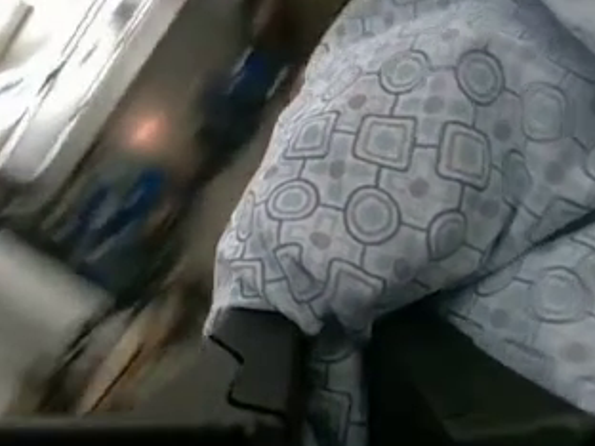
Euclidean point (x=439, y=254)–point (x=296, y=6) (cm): 324.4
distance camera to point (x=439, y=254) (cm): 8.5
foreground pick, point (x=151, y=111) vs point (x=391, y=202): point (x=391, y=202)
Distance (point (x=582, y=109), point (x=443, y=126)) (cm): 2.2
